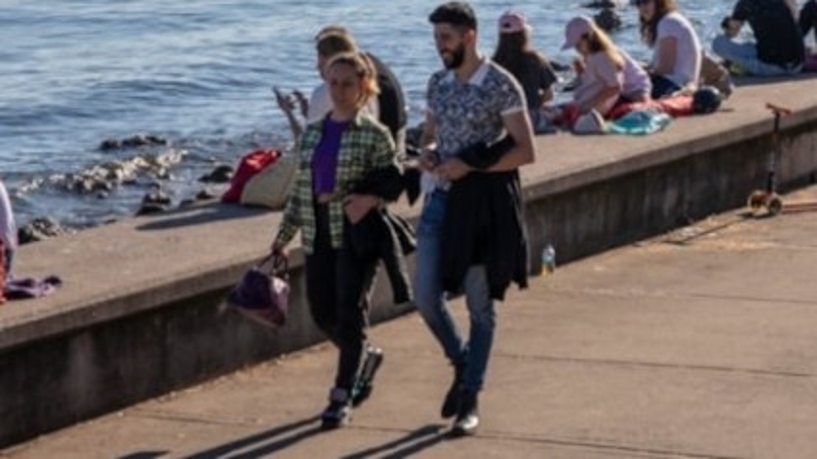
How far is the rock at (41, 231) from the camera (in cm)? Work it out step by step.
Endpoints: (19, 240), (63, 226)
Physical size ≈ 37.7 cm
Size in the image = √((63 − 19)² + (240 − 226)²) = 46 px
Focal length ≈ 2700 px
Distance = focal length × physical size / size in the image = 2700 × 37.7 / 46 = 2212.8 cm
